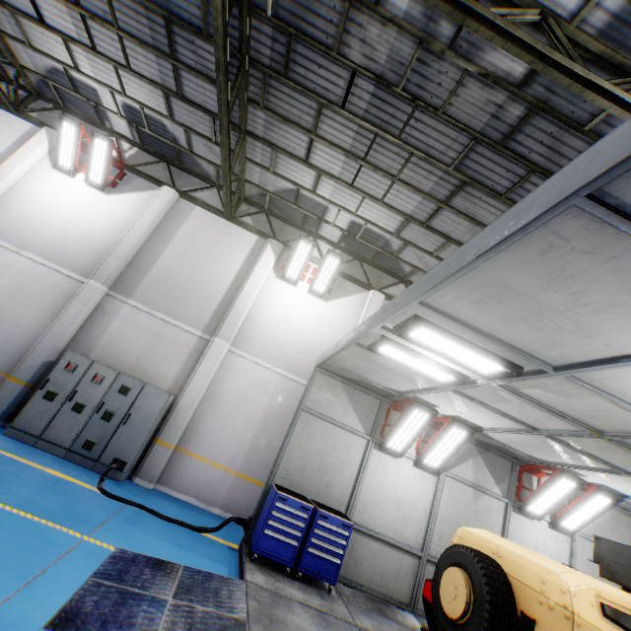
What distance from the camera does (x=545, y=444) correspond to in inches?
255

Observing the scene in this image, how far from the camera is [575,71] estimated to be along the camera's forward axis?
14.0 feet

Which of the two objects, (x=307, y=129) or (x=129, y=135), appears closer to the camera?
(x=307, y=129)

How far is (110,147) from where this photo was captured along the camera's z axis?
9578 mm

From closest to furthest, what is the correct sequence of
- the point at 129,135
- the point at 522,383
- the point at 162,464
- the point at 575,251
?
the point at 575,251 → the point at 522,383 → the point at 162,464 → the point at 129,135

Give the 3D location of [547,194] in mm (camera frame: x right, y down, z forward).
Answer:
(1554, -808, 2111)

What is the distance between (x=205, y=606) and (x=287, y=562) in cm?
226

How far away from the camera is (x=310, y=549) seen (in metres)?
5.98

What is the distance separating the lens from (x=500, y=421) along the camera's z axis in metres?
6.33

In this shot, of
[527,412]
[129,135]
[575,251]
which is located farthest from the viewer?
[129,135]

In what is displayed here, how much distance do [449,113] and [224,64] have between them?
15.0 feet

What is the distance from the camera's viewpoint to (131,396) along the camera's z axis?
8.02 m

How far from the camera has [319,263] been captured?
1120cm

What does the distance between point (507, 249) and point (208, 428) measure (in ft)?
28.1

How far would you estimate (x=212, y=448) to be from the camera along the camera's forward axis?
8672mm

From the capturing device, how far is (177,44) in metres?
7.35

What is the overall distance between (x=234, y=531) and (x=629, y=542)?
10554mm

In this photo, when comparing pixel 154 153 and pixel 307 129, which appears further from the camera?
pixel 154 153

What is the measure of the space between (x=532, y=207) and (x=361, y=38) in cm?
576

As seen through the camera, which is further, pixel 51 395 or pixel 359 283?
pixel 359 283

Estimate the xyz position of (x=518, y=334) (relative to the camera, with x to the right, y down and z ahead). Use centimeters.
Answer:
(223, 21, 347)

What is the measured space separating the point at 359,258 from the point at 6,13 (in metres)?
12.0

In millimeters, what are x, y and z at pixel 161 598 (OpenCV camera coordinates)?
(-1887, 3466, 3857)
